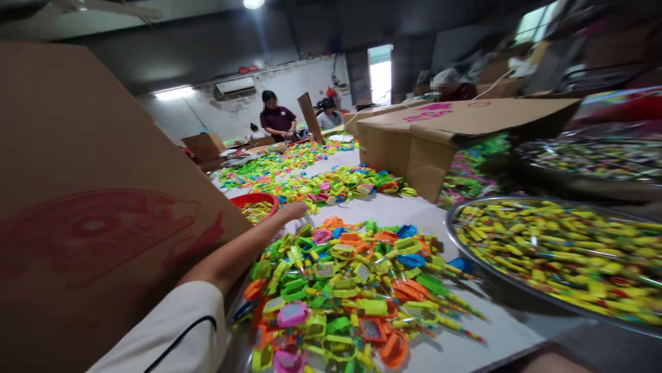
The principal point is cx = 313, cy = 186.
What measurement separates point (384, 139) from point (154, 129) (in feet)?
2.291

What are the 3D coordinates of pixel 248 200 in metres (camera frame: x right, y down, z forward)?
(-0.313, 0.089, 0.783)

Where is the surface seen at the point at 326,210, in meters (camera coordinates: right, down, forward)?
(0.059, 0.138, 0.700)

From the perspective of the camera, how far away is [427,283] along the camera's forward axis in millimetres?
329

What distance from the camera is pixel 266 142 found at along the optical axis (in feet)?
12.171

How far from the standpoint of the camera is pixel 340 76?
13.311 ft

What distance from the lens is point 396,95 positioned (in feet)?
16.170

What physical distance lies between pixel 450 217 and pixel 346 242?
28.1cm

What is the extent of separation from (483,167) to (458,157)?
0.090 meters

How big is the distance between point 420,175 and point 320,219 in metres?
0.436

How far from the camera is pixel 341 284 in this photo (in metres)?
0.347

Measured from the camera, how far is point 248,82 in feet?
12.369

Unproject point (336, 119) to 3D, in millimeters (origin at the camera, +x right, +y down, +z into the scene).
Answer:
(340, -1304, 2369)

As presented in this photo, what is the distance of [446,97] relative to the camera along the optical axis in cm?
167.1

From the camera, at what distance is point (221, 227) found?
0.415 metres

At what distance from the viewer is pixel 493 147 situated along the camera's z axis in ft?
2.181
